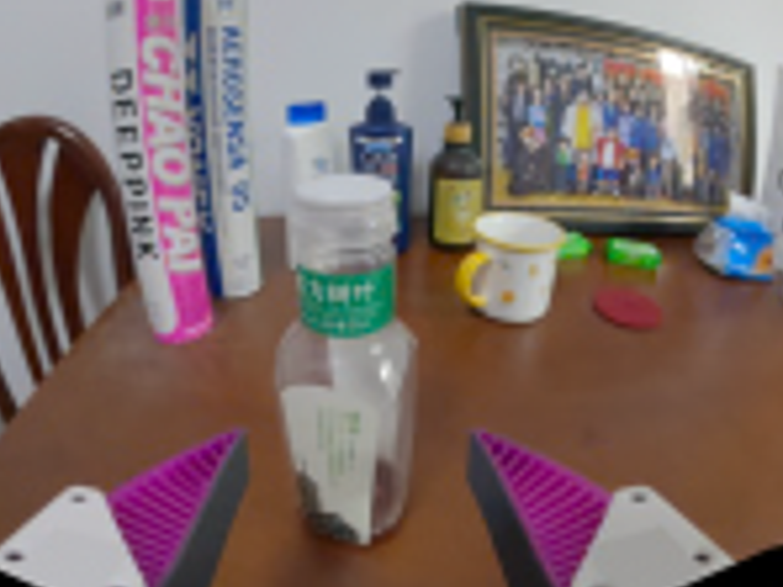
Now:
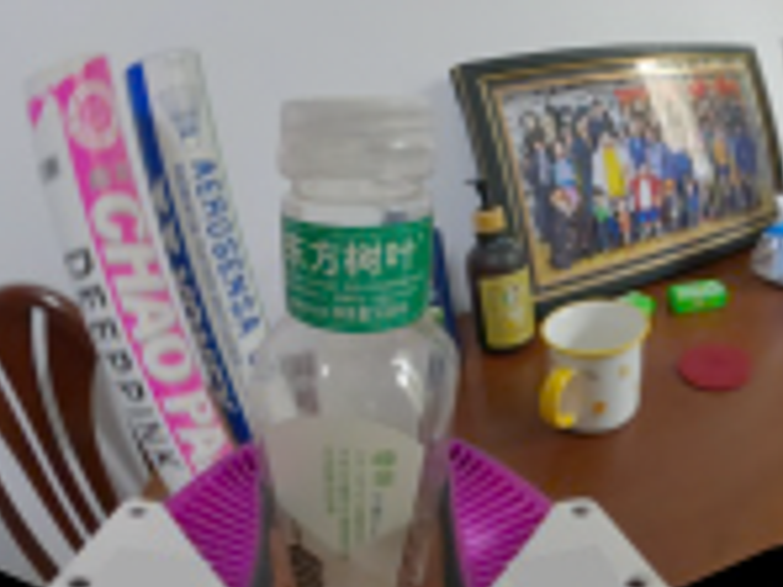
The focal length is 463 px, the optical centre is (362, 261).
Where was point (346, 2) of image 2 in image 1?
out of view
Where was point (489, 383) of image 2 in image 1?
[429, 268]
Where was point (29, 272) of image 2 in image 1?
[49, 104]
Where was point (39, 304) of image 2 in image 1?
[54, 134]
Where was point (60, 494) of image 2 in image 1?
[31, 315]
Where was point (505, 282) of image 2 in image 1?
[459, 186]
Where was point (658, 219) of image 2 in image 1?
[616, 179]
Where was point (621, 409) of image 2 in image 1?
[529, 307]
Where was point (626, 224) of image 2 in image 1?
[585, 174]
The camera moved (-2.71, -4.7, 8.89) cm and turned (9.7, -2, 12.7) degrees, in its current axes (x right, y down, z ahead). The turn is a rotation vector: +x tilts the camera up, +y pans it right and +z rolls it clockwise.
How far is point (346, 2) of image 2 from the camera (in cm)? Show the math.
Match in image 1: out of view, so can't triangulate
Depth ~ 56.6 cm
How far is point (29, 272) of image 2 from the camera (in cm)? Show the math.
Match in image 1: (49, 104)
Lens distortion: too large to triangulate
Depth ~ 62.2 cm
